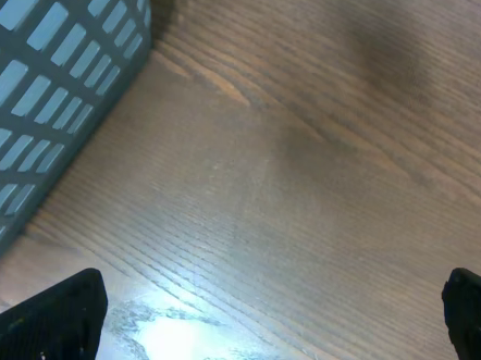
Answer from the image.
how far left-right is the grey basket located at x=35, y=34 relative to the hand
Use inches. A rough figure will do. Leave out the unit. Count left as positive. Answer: +5
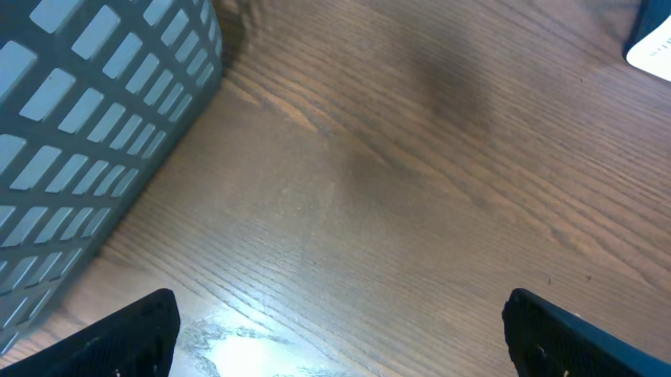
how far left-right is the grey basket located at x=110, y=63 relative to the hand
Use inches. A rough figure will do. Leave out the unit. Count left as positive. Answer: +5
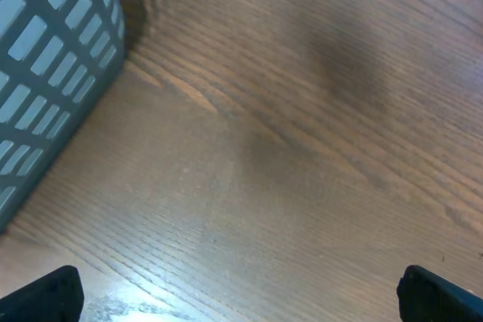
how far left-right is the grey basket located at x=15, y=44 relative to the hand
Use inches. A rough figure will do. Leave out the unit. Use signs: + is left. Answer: +5
